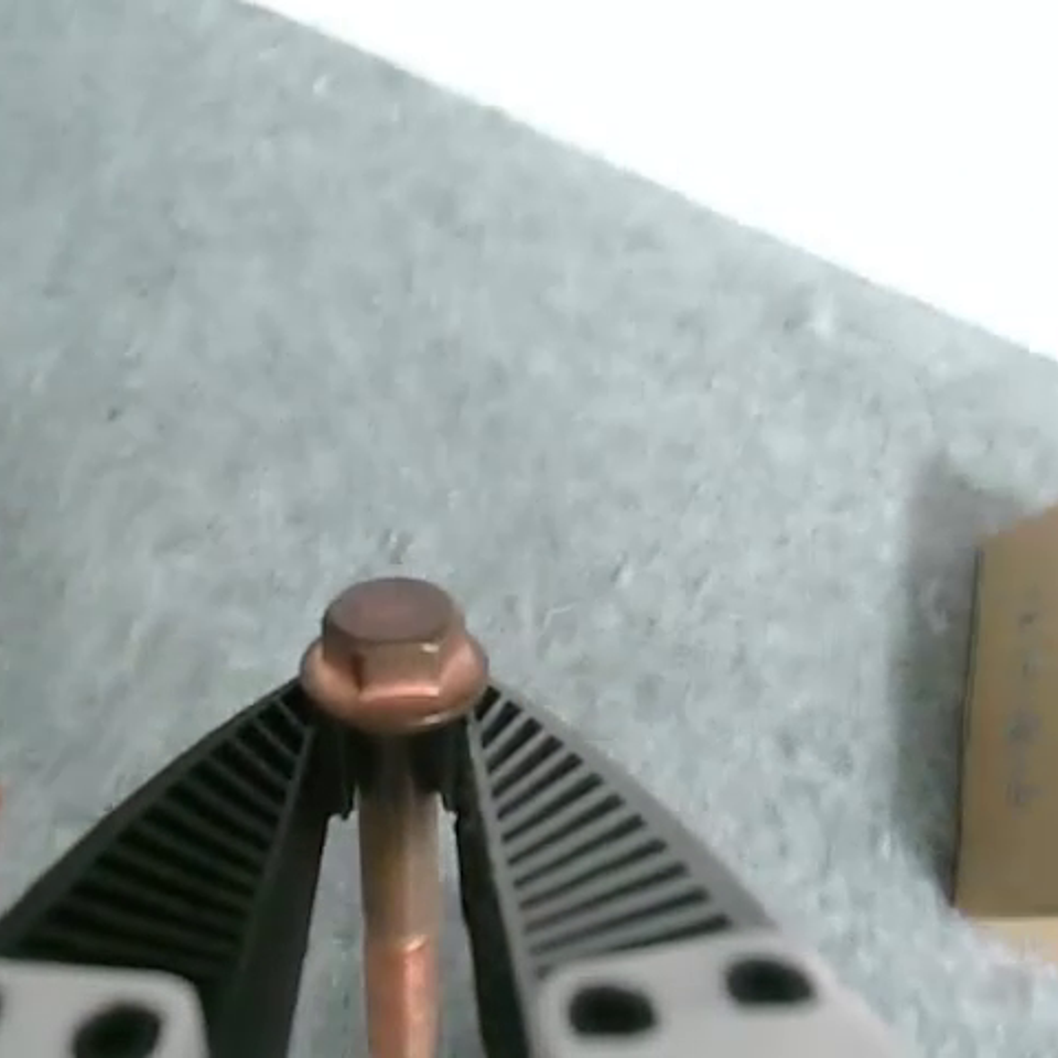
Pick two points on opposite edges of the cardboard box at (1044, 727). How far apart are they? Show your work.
Actual span ≈ 15.9 cm
Opposite edges: (1044, 510), (1044, 955)
Apparent span = 955 − 510 = 445 px
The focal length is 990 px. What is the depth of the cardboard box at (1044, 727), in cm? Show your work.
Depth = focal length × actual span / apparent span = 990 × 15.9 / 445 = 35.4 cm
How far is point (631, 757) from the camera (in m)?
0.324
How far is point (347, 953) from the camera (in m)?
0.273
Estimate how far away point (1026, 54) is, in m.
0.359
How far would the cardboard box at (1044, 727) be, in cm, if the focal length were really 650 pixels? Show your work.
Depth = focal length × actual span / apparent span = 650 × 15.9 / 445 = 23.2 cm
